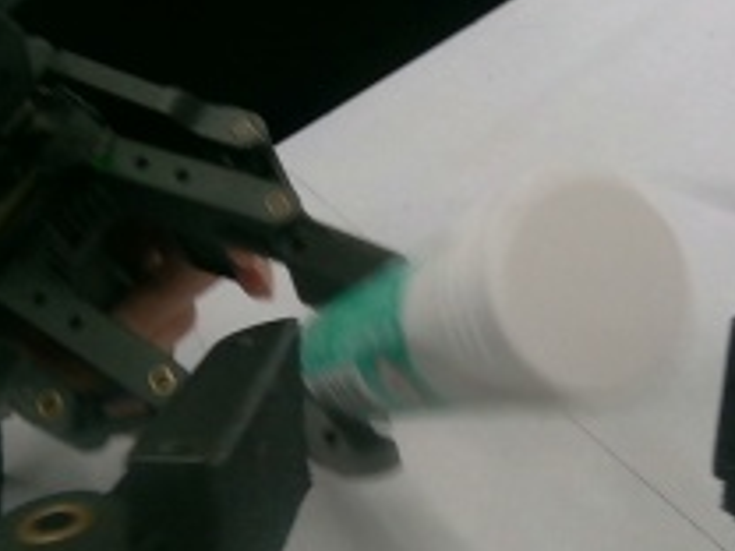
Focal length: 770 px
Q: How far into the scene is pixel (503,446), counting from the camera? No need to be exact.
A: It's roughly 24 centimeters from the lens.
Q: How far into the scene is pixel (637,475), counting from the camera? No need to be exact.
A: It's roughly 21 centimeters from the lens.
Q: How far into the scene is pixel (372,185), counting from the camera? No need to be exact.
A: It's roughly 42 centimeters from the lens.
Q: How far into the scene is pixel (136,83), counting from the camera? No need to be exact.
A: It's roughly 19 centimeters from the lens.
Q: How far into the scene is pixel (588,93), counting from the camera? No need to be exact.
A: It's roughly 40 centimeters from the lens.
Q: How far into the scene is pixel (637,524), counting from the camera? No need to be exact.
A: It's roughly 19 centimeters from the lens.
